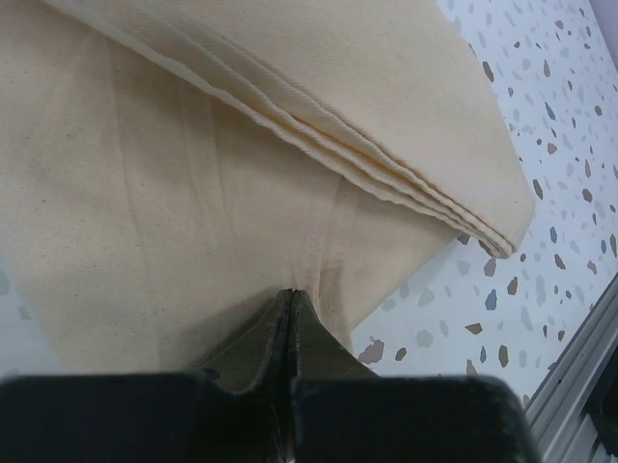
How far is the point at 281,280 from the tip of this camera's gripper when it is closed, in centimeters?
2.1

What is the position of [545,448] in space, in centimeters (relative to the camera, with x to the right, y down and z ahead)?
(17.8, 16.6, 28.9)

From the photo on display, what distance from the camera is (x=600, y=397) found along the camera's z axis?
0.331m

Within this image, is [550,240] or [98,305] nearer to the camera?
[98,305]

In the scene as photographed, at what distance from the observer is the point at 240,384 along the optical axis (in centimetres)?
6.7

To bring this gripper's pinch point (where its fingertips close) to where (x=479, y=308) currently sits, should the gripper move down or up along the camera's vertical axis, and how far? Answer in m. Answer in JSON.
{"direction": "down", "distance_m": 0.030}

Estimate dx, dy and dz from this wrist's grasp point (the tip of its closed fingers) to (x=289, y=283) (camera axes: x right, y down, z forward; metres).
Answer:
(-0.003, -0.003, 0.021)

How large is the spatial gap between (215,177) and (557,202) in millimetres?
349

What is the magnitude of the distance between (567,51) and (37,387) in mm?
574

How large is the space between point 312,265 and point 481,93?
0.146m

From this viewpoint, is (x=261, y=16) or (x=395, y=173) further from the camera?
(x=395, y=173)

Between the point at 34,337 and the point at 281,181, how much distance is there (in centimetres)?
11.5

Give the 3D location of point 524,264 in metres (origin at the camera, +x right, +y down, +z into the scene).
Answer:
(0.179, 0.026, 0.319)

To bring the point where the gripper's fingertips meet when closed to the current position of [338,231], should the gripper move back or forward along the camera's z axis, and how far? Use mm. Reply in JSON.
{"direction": "forward", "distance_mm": 31}

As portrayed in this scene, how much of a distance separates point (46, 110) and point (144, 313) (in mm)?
86

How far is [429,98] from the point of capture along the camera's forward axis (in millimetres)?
186

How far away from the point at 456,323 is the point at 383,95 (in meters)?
0.172

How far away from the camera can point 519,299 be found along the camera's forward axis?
306 millimetres

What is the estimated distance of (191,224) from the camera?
0.158 meters

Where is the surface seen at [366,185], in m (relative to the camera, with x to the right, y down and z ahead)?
(0.023, -0.022, 0.171)

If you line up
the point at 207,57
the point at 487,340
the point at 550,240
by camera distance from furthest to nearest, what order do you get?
1. the point at 550,240
2. the point at 487,340
3. the point at 207,57

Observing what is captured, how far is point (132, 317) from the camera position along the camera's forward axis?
145mm

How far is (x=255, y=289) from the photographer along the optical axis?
163 millimetres

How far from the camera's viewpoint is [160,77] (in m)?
0.159

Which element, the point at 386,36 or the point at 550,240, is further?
the point at 550,240

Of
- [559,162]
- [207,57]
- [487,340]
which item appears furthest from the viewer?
[559,162]

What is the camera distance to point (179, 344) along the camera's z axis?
0.150m
